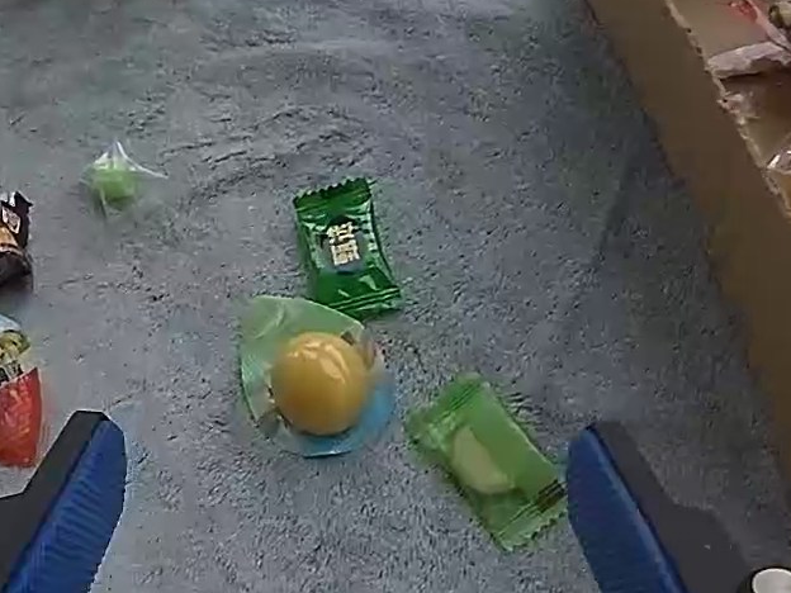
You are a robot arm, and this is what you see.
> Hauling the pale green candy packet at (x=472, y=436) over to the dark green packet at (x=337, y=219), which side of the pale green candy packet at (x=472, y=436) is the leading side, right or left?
left
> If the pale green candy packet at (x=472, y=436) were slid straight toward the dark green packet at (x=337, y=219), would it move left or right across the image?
left
